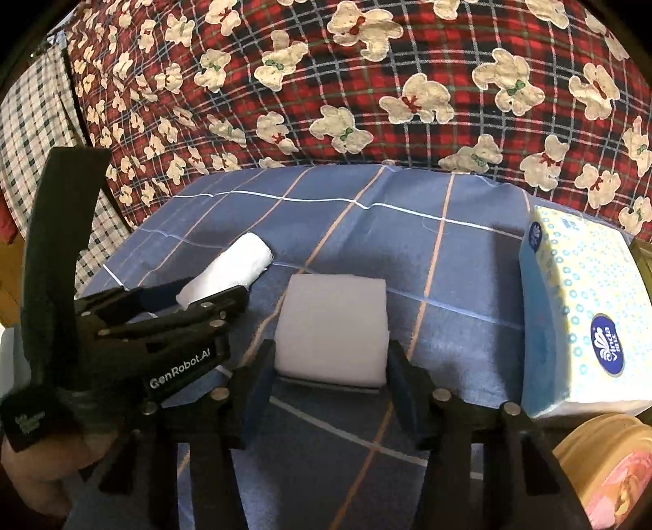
width of the white rectangular foam sponge block at (331,337) less than 2 centimetres?
=> no
Across the image, toward the white rectangular foam sponge block at (331,337), which way does the blue checked cloth at (442,238) need to go? Left or right?
=> left
In this wrist-camera shot, is the blue checked cloth at (442,238) to the right or the left of the red plaid bear-print fabric at (234,91)?
=> right
If a person carried the white rectangular foam sponge block at (331,337) to the red plaid bear-print fabric at (234,91), would they be moving it farther from the camera or closer to the camera?
=> farther
